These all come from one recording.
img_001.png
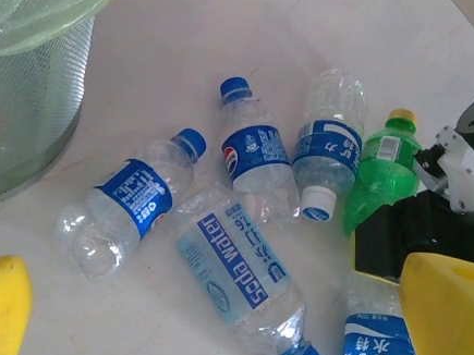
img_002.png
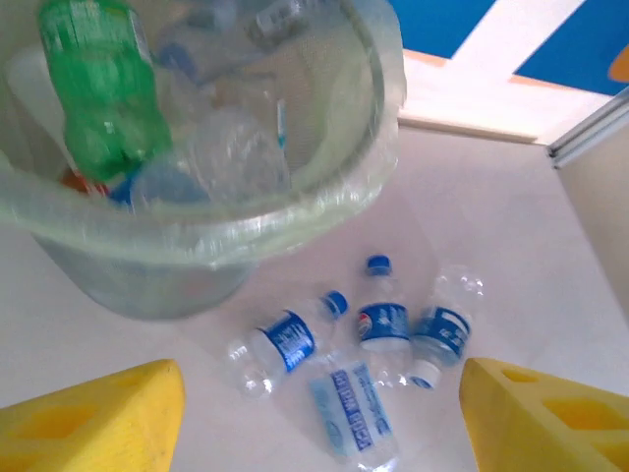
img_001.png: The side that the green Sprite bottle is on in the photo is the right.
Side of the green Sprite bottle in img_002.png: left.
